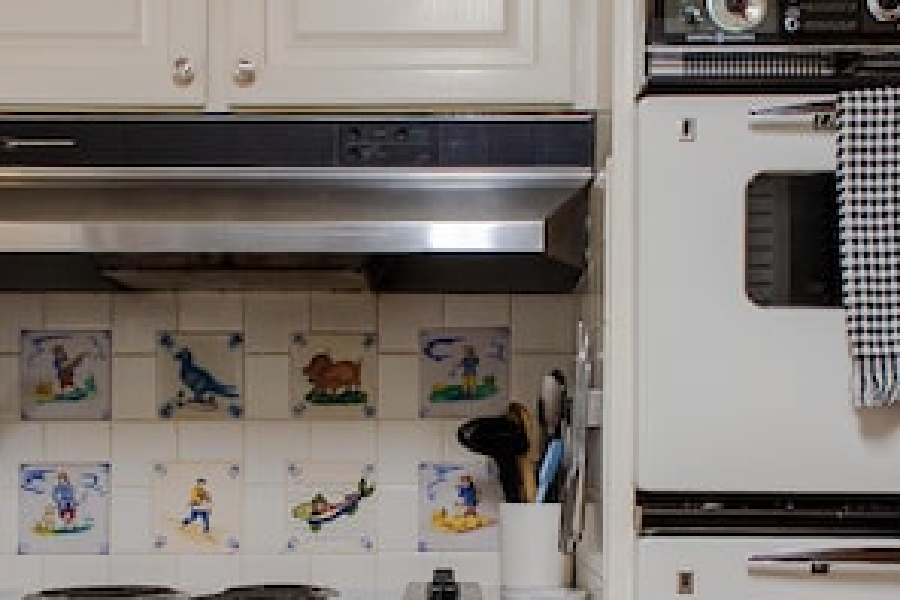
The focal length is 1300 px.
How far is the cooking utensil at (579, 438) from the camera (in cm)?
193.0
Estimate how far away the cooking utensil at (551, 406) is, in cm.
196.1
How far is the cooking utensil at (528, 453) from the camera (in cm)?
197.5
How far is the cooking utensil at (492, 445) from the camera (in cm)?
194.2
